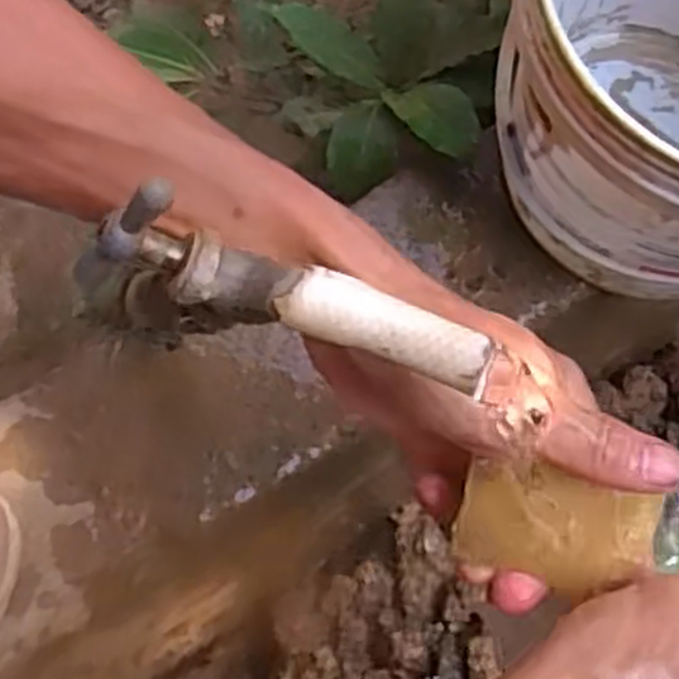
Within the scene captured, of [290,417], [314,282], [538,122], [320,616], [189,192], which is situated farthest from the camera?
[320,616]

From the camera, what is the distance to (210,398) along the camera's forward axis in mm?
478

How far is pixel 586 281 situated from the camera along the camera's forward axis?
482mm

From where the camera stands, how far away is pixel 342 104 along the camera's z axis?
0.54 meters

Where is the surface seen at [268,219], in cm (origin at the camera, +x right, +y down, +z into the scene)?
(-2.3, -4.0, 30.6)

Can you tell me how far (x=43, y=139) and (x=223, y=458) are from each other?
216 mm

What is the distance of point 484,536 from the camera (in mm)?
351

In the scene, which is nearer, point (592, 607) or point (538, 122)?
point (592, 607)

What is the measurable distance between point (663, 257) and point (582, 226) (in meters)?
0.04

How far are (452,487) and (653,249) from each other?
0.483ft

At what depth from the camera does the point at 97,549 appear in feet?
1.51

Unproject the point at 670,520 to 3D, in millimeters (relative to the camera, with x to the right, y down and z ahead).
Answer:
(128, 70, 348)

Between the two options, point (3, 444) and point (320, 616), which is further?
point (320, 616)

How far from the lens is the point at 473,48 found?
0.52 metres

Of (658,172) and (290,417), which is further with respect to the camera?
(290,417)

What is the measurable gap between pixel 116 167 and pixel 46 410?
0.716ft

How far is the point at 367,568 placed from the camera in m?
0.86

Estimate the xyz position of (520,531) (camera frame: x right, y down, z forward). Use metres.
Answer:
(0.068, 0.071, 0.344)

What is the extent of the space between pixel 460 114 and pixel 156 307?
205mm

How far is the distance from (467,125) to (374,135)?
56 mm

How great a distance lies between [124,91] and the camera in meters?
0.29

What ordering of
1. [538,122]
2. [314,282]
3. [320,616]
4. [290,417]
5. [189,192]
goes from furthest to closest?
[320,616]
[290,417]
[538,122]
[189,192]
[314,282]

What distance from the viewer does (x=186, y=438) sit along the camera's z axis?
47.3 centimetres
